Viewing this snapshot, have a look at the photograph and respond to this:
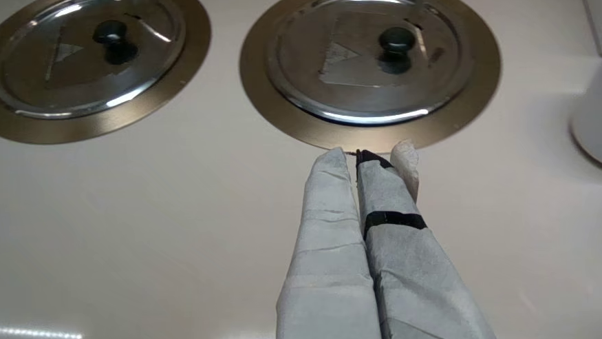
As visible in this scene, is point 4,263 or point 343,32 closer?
point 4,263

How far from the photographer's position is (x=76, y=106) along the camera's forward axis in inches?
19.47

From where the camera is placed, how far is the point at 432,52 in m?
0.501

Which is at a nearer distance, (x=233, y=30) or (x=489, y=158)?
(x=489, y=158)

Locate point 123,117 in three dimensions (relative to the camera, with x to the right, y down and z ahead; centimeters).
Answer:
(-19.1, -5.6, 48.9)

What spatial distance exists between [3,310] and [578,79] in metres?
0.593

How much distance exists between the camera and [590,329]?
324 mm

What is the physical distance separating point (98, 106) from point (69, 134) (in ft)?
0.137

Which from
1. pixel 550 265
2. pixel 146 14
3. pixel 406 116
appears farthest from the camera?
pixel 146 14

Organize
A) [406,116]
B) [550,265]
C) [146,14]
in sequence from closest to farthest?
[550,265] → [406,116] → [146,14]

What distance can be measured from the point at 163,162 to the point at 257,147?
9.5 cm

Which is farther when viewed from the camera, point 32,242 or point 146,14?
point 146,14

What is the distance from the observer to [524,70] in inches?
18.82

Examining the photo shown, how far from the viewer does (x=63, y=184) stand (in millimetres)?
444

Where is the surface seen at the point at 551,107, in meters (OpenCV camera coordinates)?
(0.258, -0.064, 0.446)

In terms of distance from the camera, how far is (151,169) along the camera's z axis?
446 mm

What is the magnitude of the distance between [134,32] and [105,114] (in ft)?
0.448

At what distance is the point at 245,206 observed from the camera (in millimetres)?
414

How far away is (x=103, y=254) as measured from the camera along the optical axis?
1.303ft

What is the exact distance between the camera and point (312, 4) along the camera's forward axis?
0.568 meters

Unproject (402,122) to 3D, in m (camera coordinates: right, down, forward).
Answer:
(0.104, -0.047, 0.451)

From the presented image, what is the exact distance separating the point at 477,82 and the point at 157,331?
39.5cm

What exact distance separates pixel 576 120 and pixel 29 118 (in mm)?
566
